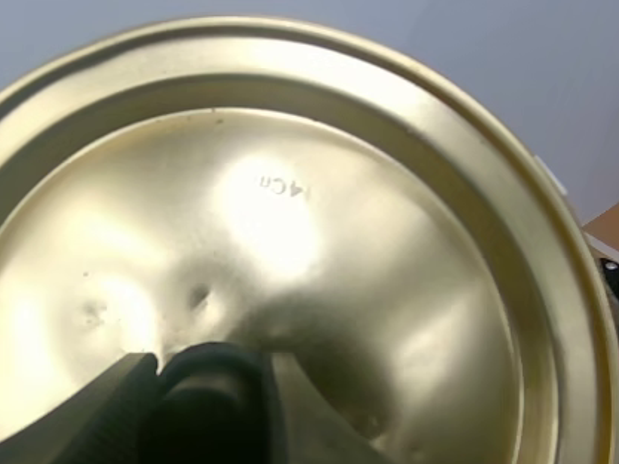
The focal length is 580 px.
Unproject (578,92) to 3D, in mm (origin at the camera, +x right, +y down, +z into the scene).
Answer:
(250, -130, 554)

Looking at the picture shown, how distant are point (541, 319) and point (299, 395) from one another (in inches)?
2.48

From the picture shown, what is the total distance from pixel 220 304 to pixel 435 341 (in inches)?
2.05

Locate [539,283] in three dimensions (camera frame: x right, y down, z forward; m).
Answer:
(0.051, 0.012, 0.132)

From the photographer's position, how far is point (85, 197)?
0.464 feet

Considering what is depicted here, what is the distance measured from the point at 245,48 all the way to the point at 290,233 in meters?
0.045

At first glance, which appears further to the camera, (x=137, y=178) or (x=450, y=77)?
(x=450, y=77)

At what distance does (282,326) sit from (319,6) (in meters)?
0.303

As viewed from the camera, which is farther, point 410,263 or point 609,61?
point 609,61

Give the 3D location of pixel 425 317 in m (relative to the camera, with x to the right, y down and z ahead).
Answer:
(0.027, 0.020, 0.139)

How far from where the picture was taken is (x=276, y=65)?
135 millimetres

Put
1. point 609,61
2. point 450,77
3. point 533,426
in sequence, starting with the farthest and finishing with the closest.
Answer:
1. point 609,61
2. point 450,77
3. point 533,426

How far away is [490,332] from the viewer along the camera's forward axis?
0.455 feet

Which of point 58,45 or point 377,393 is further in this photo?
point 58,45

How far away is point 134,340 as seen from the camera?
139 mm

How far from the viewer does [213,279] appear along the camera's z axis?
14.0 cm

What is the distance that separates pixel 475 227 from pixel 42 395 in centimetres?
11.4

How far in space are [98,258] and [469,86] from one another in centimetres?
41.1

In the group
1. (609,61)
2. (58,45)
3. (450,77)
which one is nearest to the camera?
(58,45)

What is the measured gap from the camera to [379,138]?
5.47 inches

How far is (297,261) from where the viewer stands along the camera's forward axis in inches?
5.50

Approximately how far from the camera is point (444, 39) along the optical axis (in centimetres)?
45.1

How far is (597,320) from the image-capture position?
0.129 m
